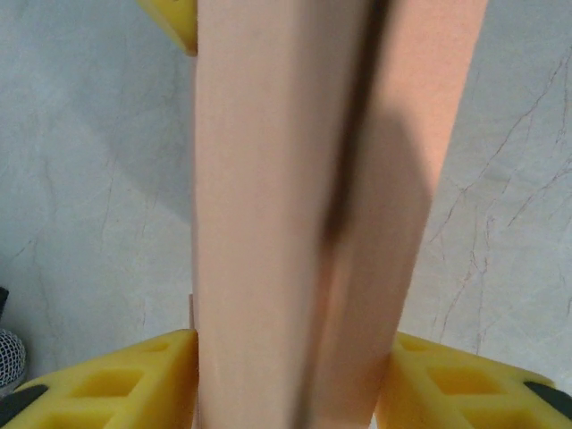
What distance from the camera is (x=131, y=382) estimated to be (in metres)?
0.070

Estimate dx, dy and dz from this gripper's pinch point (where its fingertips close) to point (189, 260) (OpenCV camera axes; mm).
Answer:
(-55, -9, 113)

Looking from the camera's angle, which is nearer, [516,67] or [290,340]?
[290,340]

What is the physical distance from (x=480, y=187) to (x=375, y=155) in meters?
0.132

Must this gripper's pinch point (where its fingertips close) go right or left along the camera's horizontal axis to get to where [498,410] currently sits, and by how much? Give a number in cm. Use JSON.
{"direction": "right", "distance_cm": 3.5}

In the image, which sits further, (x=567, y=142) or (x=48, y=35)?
(x=48, y=35)

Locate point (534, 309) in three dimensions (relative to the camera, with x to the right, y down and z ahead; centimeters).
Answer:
(11.1, 4.1, 15.2)

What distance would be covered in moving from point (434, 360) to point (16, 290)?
0.282 m

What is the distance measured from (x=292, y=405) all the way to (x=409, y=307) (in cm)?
11.5

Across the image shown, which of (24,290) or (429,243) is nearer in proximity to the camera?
(429,243)

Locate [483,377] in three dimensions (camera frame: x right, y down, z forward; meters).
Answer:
(0.039, 0.031, 0.067)

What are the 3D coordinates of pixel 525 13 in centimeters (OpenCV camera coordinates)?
(11.4, -9.4, 16.2)

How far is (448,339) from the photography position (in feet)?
0.529

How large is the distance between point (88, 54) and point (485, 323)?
0.292 m

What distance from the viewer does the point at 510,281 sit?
0.155 m

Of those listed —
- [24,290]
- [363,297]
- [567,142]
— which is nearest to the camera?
[363,297]

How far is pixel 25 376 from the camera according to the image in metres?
0.235

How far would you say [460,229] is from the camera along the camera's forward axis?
0.163 metres

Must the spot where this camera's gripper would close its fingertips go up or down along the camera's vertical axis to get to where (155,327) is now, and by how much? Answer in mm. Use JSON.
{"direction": "down", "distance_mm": 32}

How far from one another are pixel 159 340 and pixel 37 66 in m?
0.270

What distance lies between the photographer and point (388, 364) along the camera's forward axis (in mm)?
76

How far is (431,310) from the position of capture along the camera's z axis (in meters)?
0.164

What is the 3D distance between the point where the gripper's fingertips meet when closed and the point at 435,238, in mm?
106

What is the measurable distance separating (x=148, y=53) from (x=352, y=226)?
8.77 inches

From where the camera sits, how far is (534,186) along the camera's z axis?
0.509ft

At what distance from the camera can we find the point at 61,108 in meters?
0.247

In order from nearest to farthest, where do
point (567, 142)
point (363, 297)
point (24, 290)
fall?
point (363, 297)
point (567, 142)
point (24, 290)
